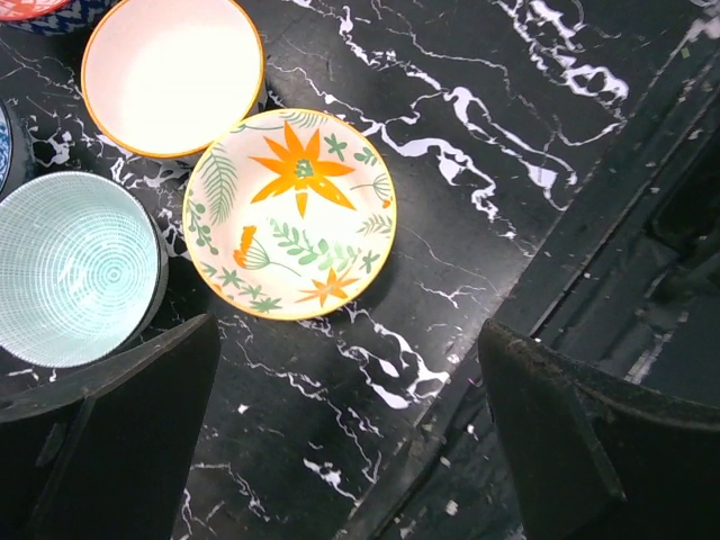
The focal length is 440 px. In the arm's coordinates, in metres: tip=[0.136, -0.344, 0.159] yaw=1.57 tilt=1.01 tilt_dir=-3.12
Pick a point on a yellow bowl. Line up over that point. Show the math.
Yellow bowl: pixel (173, 68)
Where the gripper would land: (358, 330)
Error right in the picture ≈ -0.113 m
Error up in the picture ≈ 0.161 m
Picture right, in the arm's axes = (cos(yaw), sin(yaw)) = (cos(1.57), sin(1.57)) = (0.001, 1.000)
Picture up, in the arm's axes = (-sin(yaw), cos(yaw)) = (-1.000, 0.001)
Move = error right × picture right + error up × picture up = -0.113 × (0.001, 1.000) + 0.161 × (-1.000, 0.001) = (-0.161, -0.113) m
New position = tip + move = (0.136, -0.344) + (-0.161, -0.113) = (-0.025, -0.457) m
Distance to move = √((-0.161)² + (-0.113)²) = 0.197 m
Lined up before the move (within 0.02 m)? 0.197 ≥ 0.02, so no
